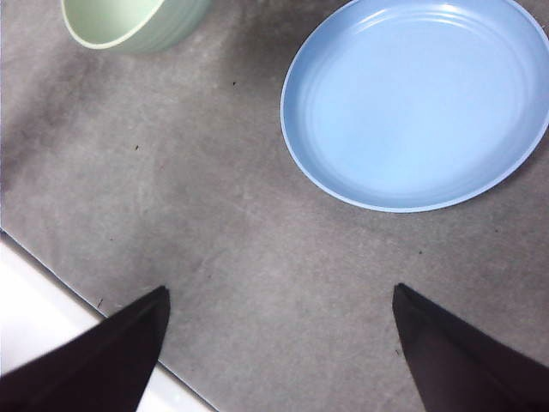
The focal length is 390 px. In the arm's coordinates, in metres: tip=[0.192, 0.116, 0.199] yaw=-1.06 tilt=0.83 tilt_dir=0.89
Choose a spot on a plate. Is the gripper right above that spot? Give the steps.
Plate: pixel (416, 103)
Where the gripper would land: (374, 334)
Error right in the picture ≈ 0.050 m
Error up in the picture ≈ 0.175 m
Picture right, in the arm's axes = (cos(yaw), sin(yaw)) = (cos(-1.06), sin(-1.06)) = (0.489, -0.872)
Picture up, in the arm's axes = (-sin(yaw), cos(yaw)) = (0.872, 0.489)
Move = error right × picture right + error up × picture up = 0.050 × (0.489, -0.872) + 0.175 × (0.872, 0.489) = (0.177, 0.042) m
New position = tip + move = (0.192, 0.116) + (0.177, 0.042) = (0.369, 0.158) m
Length of the move = √(0.177² + 0.042²) = 0.182 m
Lined up (within 0.02 m)? 0.182 ≥ 0.02, so no
